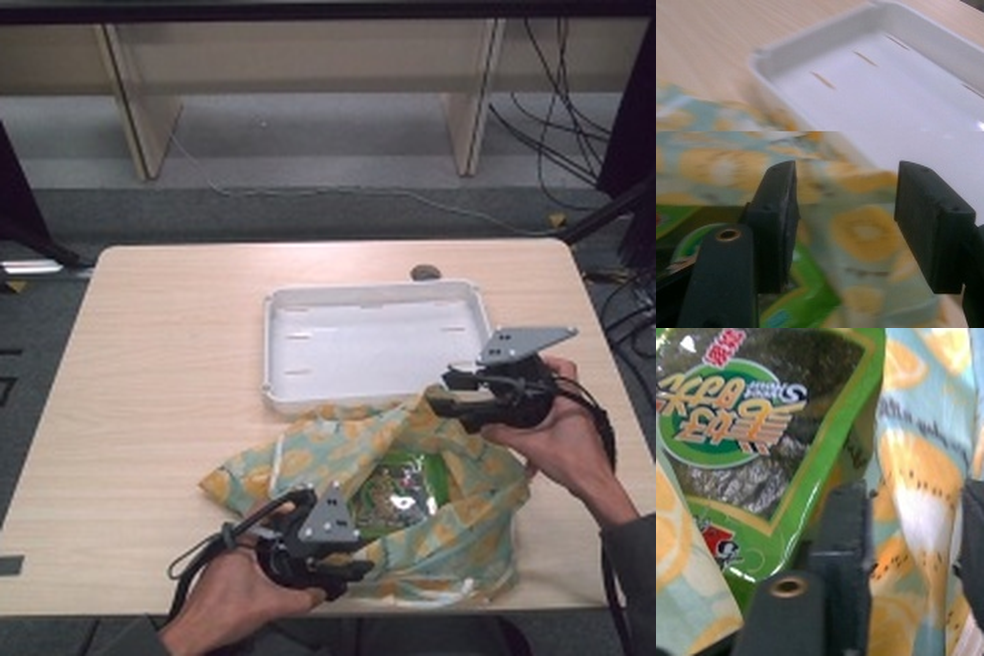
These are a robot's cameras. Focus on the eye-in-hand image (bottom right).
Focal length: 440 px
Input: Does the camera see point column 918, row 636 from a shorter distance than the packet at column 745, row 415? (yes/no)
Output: yes
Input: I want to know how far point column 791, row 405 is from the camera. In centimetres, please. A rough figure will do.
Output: Its depth is about 18 cm.
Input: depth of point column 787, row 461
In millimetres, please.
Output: Somewhere near 166 mm.
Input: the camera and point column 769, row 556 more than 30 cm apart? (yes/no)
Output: no
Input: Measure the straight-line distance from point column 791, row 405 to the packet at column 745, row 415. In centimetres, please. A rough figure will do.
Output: 2 cm
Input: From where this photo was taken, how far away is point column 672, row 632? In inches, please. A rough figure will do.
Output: The camera is 4 in from point column 672, row 632.
